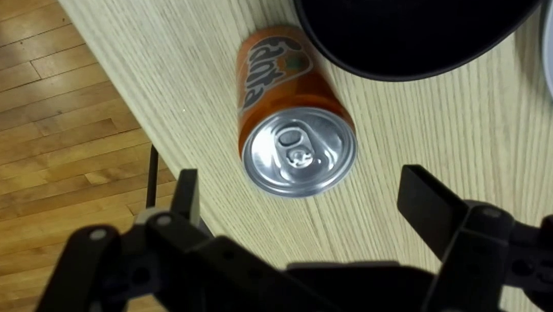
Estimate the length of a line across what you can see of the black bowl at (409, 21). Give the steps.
Real span ≈ 10.7 cm
Edge pixels: (299, 20), (524, 20)
Apparent span = 524 − 299 = 225 px
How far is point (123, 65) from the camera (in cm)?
26.1
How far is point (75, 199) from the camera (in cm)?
135.2
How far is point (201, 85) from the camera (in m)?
0.27
